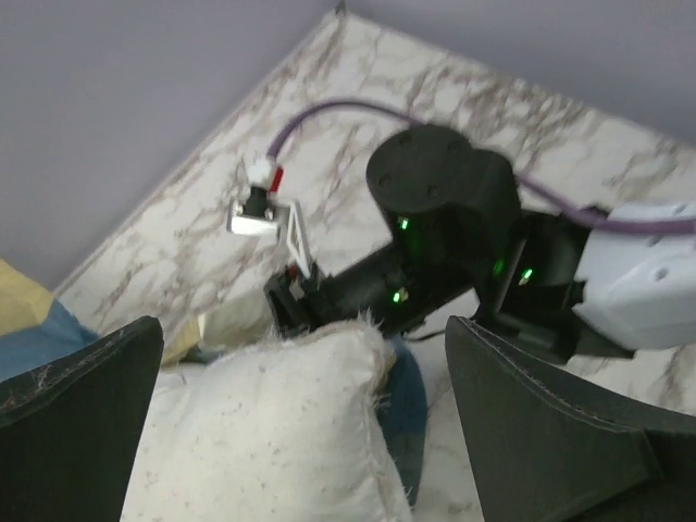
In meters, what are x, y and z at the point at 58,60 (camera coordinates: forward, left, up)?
(0.526, 0.336, 0.232)

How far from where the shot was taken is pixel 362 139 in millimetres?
668

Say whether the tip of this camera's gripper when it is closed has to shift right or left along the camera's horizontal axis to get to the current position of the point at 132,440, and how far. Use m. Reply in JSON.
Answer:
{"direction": "left", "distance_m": 0.043}

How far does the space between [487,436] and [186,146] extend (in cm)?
71.5

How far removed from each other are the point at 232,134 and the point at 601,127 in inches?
20.27

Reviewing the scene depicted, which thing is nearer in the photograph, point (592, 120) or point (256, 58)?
point (592, 120)

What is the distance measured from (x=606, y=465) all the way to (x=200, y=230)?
0.651 meters

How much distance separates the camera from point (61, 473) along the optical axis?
8.7 centimetres

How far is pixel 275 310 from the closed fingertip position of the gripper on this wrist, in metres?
0.154

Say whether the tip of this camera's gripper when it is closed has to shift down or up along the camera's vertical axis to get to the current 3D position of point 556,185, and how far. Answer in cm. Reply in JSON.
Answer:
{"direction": "up", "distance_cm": 11.0}

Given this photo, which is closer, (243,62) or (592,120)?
(592,120)

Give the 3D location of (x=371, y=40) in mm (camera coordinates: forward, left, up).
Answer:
(748, -36, 349)

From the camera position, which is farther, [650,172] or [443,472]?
[650,172]

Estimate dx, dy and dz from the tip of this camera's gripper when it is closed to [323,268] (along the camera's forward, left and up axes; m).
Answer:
(0.446, 0.018, 0.011)

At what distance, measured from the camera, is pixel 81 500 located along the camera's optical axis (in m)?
0.094

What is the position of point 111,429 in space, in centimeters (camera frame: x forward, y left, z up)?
(10.8, 5.6, -4.0)

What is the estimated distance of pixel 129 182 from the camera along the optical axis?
68.5 centimetres

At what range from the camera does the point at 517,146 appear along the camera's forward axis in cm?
60.6

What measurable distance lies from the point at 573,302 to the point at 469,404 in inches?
5.74

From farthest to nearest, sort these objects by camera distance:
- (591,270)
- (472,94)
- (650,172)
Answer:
(472,94)
(650,172)
(591,270)

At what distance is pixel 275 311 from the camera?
29.8 centimetres

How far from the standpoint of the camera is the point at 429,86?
68.2 cm

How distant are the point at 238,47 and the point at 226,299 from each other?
1.271 feet

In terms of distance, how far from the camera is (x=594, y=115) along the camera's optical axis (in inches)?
23.59

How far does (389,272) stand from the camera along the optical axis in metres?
0.298

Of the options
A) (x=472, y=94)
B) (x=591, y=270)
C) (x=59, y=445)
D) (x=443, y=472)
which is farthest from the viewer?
(x=472, y=94)

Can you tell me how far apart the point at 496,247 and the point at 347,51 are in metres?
0.599
